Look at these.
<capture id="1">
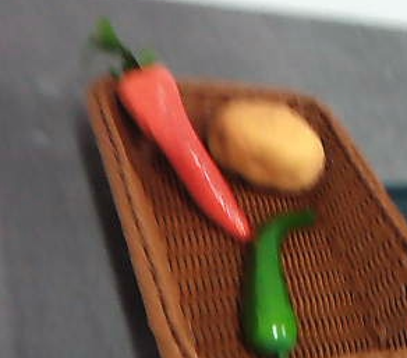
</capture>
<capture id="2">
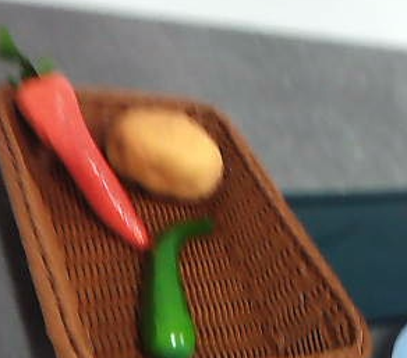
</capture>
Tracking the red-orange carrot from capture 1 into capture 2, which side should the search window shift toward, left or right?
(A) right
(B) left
B
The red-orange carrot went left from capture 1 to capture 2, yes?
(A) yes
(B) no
A
